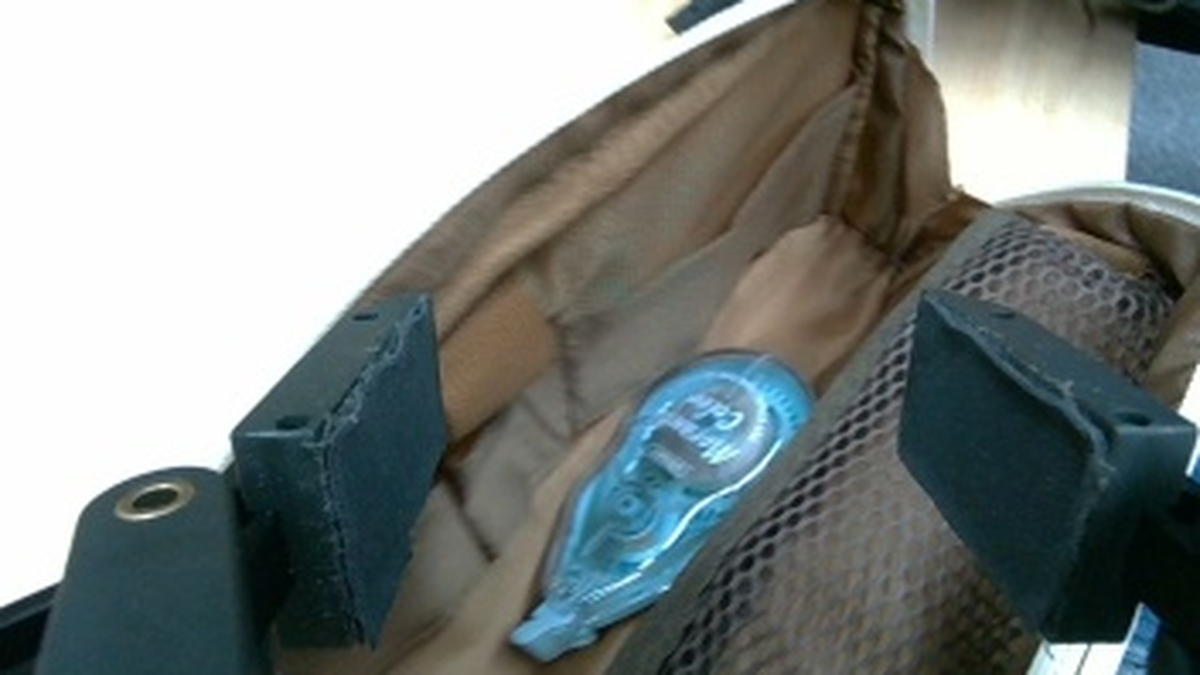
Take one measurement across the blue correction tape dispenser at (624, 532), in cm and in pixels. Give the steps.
Actual span ≈ 9.8 cm
Opposite edges: (528, 651), (769, 355)
Span in the image = √((769 - 528)² + (651 - 355)²) = 382 px
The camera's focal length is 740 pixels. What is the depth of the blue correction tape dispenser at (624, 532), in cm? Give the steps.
Depth = focal length × actual span / span in the image = 740 × 9.8 / 382 = 19.0 cm
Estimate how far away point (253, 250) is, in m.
0.226
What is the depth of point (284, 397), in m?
0.075
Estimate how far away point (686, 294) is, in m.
0.187
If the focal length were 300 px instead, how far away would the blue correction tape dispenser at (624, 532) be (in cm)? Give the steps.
Depth = focal length × actual span / span in the image = 300 × 9.8 / 382 = 7.7 cm
